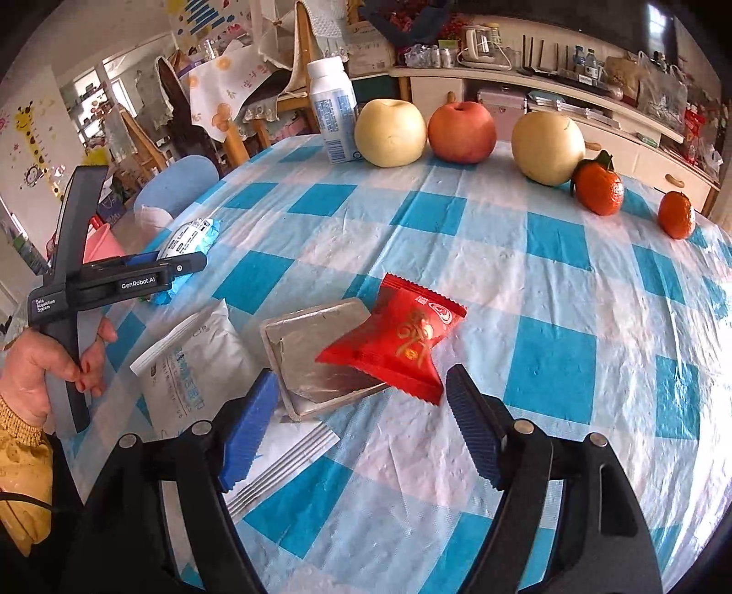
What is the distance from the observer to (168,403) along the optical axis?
0.416ft

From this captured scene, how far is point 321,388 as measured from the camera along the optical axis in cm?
13.3

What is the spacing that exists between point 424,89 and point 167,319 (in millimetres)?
1327

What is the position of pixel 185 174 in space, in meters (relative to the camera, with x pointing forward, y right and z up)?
(0.574, -0.460, 0.324)

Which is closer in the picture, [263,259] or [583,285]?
[583,285]

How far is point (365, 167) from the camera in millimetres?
299

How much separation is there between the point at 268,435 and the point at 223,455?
5.5 cm

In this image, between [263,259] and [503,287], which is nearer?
[503,287]

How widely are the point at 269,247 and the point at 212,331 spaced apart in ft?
0.333

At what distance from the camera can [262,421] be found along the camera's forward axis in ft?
0.302

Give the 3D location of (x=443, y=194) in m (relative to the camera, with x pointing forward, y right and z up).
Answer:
(0.238, 0.075, 0.096)

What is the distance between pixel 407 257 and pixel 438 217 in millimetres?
53

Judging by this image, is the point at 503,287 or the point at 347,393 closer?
the point at 347,393

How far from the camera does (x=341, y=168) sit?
0.309 m

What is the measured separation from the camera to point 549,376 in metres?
0.122

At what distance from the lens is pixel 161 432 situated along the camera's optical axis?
11.5 cm

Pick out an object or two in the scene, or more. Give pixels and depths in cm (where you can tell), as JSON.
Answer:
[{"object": "red apple", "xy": [462, 133], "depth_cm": 23.3}, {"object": "white bottle", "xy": [332, 110], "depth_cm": 26.3}, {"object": "silver foil pack", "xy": [316, 357]}, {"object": "red snack wrapper", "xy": [398, 343], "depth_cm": 11.5}, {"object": "white pouch", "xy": [201, 361], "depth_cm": 14.3}]

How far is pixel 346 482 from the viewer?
11.3 centimetres
